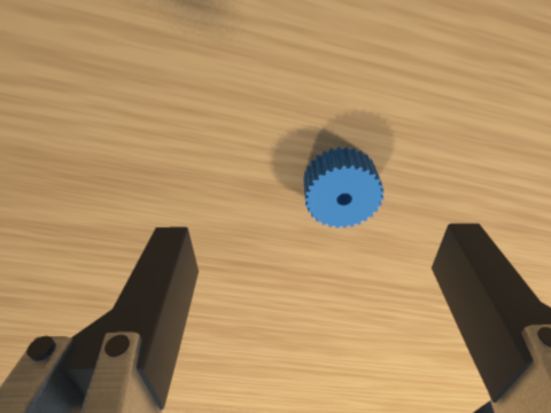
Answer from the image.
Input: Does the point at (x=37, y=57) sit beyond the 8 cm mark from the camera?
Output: yep
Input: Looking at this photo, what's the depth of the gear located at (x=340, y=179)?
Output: Close to 16.5 cm.
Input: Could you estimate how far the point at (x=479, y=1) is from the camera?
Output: It's roughly 13.3 cm from the lens.
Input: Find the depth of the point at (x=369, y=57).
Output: It's about 14.8 cm away.
